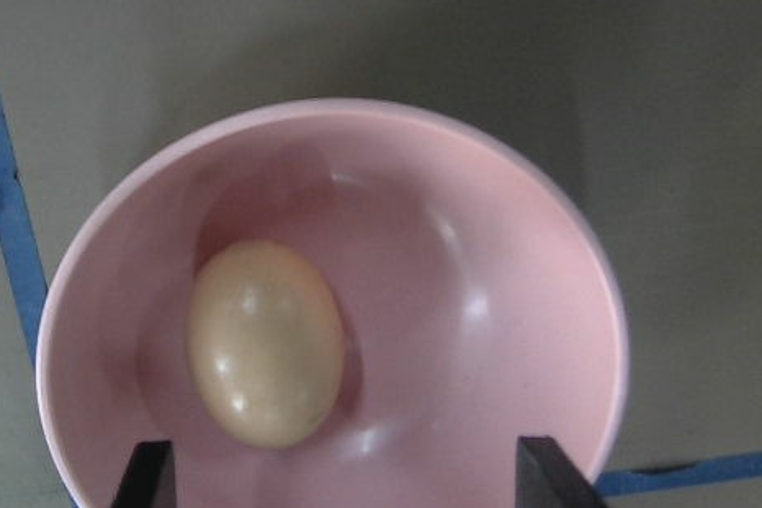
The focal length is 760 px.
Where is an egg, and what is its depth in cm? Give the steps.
Position in the image: (265, 330)
Edge pixels: (265, 240), (265, 446)
Size in pixels = 446 − 240 = 206 px
Real size ≈ 5.5 cm
Distance from the camera = focal length × real size / size in pixels = 760 × 5.5 / 206 = 20.3 cm
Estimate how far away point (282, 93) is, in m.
0.206
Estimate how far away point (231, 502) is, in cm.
20.7
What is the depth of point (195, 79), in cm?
20.4
